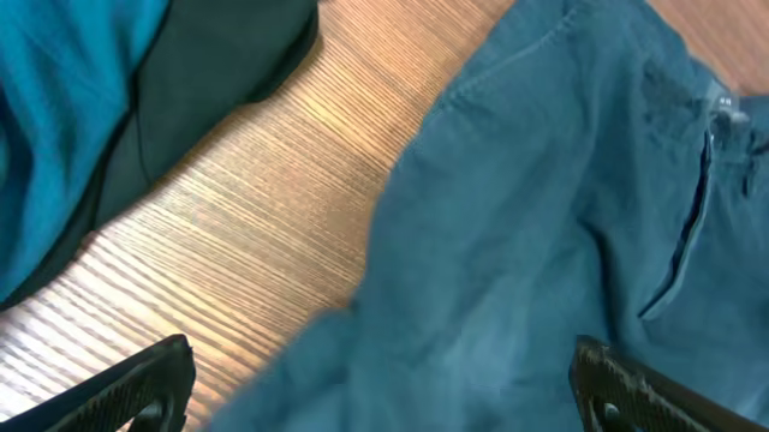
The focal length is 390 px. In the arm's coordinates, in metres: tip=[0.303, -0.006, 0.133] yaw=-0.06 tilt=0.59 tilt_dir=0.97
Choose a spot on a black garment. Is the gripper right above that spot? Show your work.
Black garment: at (233, 43)
Where the gripper would land: (302, 282)
Error right in the image ≈ -0.041 m
Error up in the image ≈ 0.123 m
Image right, in the arm's axes = (cos(yaw), sin(yaw)) = (cos(-0.06), sin(-0.06)) = (0.998, -0.060)
Image up, in the arm's axes = (-sin(yaw), cos(yaw)) = (0.060, 0.998)
Move = error right × image right + error up × image up = -0.041 × (0.998, -0.060) + 0.123 × (0.060, 0.998) = (-0.034, 0.125) m
Target = tip + move = (0.303, -0.006) + (-0.034, 0.125) = (0.269, 0.119) m
Distance to move = √((-0.034)² + 0.125²) = 0.130 m
Lined up (within 0.02 m)? 0.130 ≥ 0.02, so no
